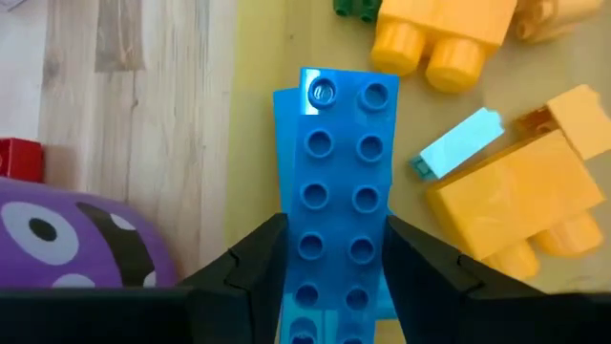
camera to the blue brick near (336,182) distance pls
Give it in cm. Format: JSON
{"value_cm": 9.8}
camera to the surface at (197,102) distance pls
Give it in cm. Format: JSON
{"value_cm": 21.2}
camera to the surface at (293,239) distance pls
Give it in cm. Format: JSON
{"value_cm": 9.9}
camera to the surface at (552,141) distance pls
Give it in cm. Format: JSON
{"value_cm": 14.1}
camera to the surface at (161,117) distance pls
Give it in cm. Format: JSON
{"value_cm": 21.5}
camera to the surface at (39,327) distance pls
Give it in cm. Format: JSON
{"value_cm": 3.7}
Distance of the surface at (20,118) from camera < 60 cm? Format: JSON
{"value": true}
Distance, the surface at (39,327) to the blue brick near (336,182)? Give it in cm. Format: JSON
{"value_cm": 7.6}
